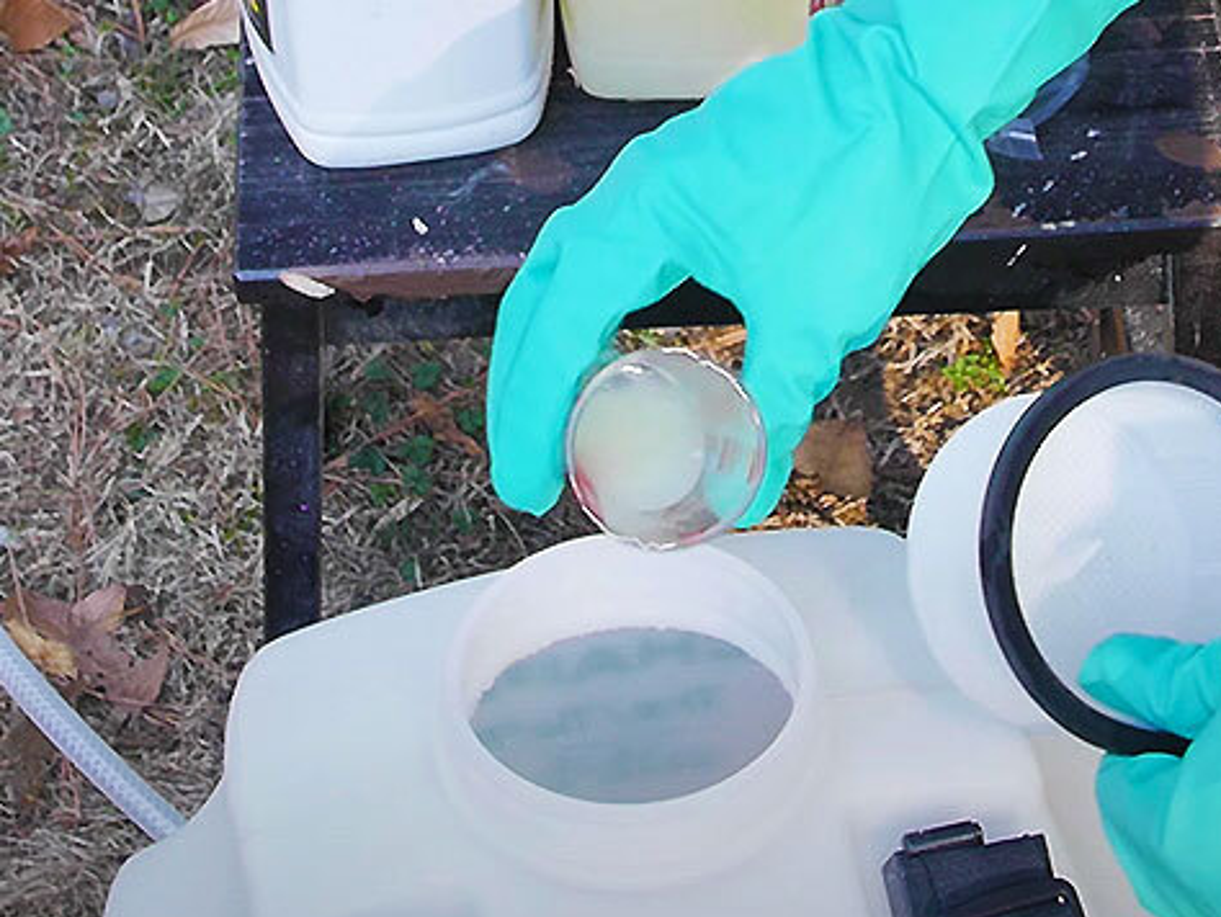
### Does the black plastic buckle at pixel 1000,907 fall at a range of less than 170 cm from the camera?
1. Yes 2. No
1. Yes

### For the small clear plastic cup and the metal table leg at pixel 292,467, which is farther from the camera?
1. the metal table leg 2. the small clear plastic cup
1. the metal table leg

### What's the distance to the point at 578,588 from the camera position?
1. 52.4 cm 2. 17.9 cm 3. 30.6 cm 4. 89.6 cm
4. 89.6 cm

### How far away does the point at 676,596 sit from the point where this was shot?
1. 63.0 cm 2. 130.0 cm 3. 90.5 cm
3. 90.5 cm

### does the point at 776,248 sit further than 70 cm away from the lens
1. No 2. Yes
2. Yes

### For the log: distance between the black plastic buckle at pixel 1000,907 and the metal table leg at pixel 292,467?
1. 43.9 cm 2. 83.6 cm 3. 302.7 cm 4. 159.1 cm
1. 43.9 cm

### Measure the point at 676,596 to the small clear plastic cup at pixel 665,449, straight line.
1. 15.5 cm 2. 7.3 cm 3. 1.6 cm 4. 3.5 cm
2. 7.3 cm

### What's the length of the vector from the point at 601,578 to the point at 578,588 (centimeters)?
0.8 cm

